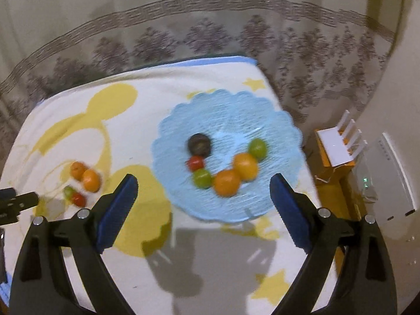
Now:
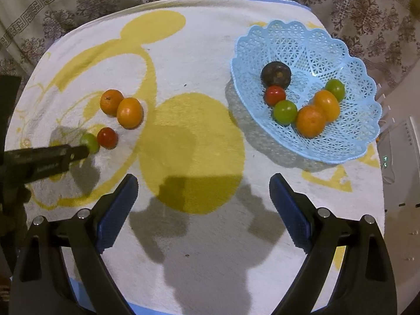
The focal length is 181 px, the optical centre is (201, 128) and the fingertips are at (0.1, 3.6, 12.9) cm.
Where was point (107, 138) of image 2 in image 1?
[77, 199]
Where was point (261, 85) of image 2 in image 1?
[186, 155]
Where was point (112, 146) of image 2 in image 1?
[82, 204]
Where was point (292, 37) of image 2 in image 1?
[218, 104]
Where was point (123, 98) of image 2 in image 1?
[86, 169]
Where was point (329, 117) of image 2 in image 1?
[245, 177]
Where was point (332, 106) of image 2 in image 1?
[249, 167]
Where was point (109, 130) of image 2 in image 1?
[78, 192]
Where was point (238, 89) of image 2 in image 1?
[161, 164]
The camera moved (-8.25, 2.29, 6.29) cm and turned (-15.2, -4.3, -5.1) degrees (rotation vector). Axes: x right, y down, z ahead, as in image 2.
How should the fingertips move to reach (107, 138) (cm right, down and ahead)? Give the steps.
Same point in image 1: (77, 199)
Lens distortion: too large to triangulate
Depth by eye ≈ 21.6 cm
Right of the camera ≈ -12.5 cm
Down from the camera ≈ 1.4 cm
From the fingertips = (right, down, depth) - fingertips = (-12.5, 1.4, 21.6) - (0.1, 3.6, 12.9) = (-12.6, -2.2, 8.7) cm
Between the fingers? no
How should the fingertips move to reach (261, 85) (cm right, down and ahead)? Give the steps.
Same point in image 1: (186, 155)
Lens distortion: small
Corrected for the turn = (186, 155) rotated by (15.2, 4.3, 5.1) degrees = (200, 106)
Shift in x = 200 - 261 = -61 px
Pixels from centre = 200 - 201 = -1 px
Depth = (focal length × move right - pixels from centre × move ahead) / shift = (181 × (-8.25) - (-1) × 6.29) / (-61) = (-1493.25 - (-6.29)) / (-61) = -1486.96 / (-61) = 24.4 cm
Right of the camera ≈ 8.6 cm
Down from the camera ≈ -6.1 cm
From the fingertips = (right, down, depth) - fingertips = (8.6, -6.1, 24.4) - (0.1, 3.6, 12.9) = (8.5, -9.7, 11.5) cm
Between the fingers? no
